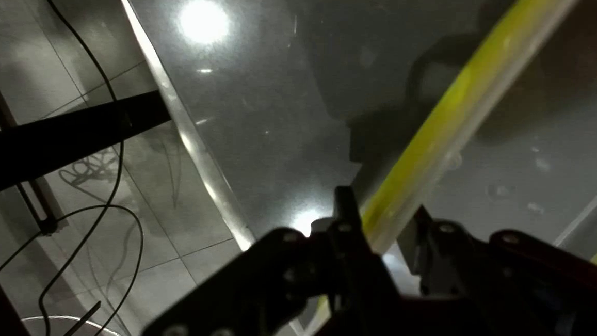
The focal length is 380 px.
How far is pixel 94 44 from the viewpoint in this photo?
1137mm

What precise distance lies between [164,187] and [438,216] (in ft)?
3.89

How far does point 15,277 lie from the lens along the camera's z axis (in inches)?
61.15

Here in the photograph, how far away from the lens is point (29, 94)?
1254 mm

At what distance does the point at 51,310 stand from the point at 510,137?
72.57 inches

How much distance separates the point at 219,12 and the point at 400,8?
8.8 cm

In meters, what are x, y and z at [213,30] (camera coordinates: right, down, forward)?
(-0.043, -0.070, 0.194)

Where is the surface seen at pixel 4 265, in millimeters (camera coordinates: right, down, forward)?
(-1119, 371, 1468)

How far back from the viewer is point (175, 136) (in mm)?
1201

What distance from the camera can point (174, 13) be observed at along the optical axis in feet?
0.64

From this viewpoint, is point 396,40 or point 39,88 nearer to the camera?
point 396,40

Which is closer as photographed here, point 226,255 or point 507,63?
point 507,63

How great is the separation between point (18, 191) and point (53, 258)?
0.945 feet

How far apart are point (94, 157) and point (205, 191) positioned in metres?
0.41

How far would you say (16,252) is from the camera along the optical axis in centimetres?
149.2

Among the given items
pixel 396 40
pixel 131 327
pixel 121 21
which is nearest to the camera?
pixel 396 40

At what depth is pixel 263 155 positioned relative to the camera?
211 millimetres

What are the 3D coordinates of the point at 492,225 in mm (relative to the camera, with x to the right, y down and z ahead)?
(104, 31, 201)

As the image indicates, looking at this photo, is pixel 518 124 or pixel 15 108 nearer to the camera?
pixel 518 124

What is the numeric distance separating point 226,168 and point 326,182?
0.06 meters

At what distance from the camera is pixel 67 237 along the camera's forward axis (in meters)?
1.44

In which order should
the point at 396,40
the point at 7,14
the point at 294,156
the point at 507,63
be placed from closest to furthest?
the point at 507,63 → the point at 396,40 → the point at 294,156 → the point at 7,14

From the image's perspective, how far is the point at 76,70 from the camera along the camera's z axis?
47.08 inches
